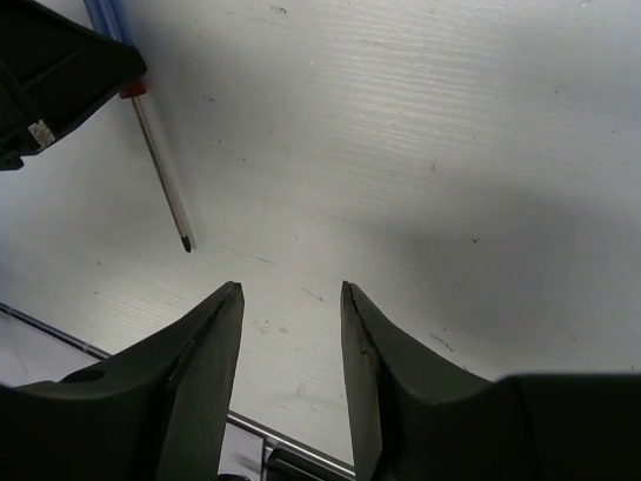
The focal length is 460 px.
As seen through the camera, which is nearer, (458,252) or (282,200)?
(458,252)

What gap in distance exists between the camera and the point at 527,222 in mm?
208

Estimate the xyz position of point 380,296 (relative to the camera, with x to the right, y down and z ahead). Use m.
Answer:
(0.033, 0.032, 0.258)

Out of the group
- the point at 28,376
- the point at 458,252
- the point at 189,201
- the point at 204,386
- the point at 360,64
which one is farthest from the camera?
the point at 28,376

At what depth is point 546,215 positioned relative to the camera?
204mm

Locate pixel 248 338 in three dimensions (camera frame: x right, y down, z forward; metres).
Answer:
(-0.050, 0.068, 0.319)

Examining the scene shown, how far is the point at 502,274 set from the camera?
8.83 inches

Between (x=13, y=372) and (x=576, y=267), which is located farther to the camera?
(x=13, y=372)

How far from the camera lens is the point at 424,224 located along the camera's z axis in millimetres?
228

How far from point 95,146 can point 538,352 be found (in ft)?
0.937

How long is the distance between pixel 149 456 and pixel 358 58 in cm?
18.3

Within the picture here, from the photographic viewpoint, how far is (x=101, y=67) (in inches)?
8.51

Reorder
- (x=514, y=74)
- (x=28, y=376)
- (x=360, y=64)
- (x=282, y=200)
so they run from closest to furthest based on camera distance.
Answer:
1. (x=514, y=74)
2. (x=360, y=64)
3. (x=282, y=200)
4. (x=28, y=376)

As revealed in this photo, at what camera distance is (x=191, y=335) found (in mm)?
96

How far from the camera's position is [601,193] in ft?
0.626

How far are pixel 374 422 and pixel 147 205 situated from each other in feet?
0.847

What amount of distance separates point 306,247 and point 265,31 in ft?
0.375

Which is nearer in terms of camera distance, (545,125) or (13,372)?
(545,125)

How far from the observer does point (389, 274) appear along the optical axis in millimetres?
250

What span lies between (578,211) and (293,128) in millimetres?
135

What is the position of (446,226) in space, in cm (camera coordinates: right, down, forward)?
(6.1, -0.7, 22.4)

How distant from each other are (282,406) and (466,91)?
0.827ft

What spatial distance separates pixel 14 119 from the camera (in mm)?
164
